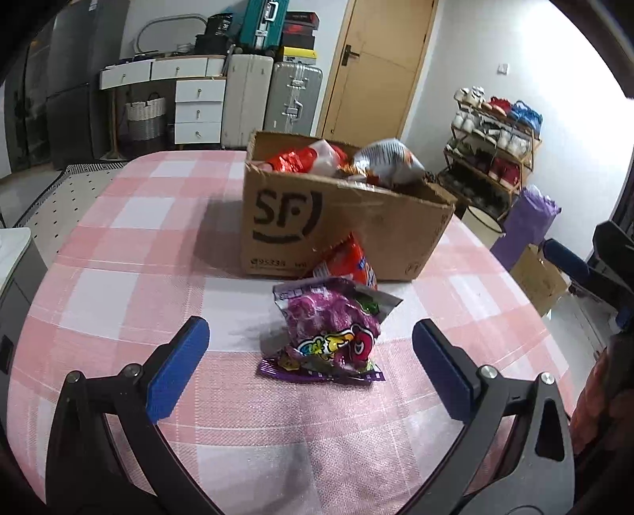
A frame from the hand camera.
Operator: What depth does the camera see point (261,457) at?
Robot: Close to 12.0 centimetres.
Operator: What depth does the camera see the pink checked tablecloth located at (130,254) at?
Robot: Close to 22.6 centimetres.
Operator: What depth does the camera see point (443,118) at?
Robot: Close to 191.8 centimetres.
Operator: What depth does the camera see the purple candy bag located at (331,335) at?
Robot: Close to 16.3 centimetres.
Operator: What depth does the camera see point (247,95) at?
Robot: Close to 145.7 centimetres.
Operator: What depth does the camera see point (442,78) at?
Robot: Close to 178.2 centimetres.
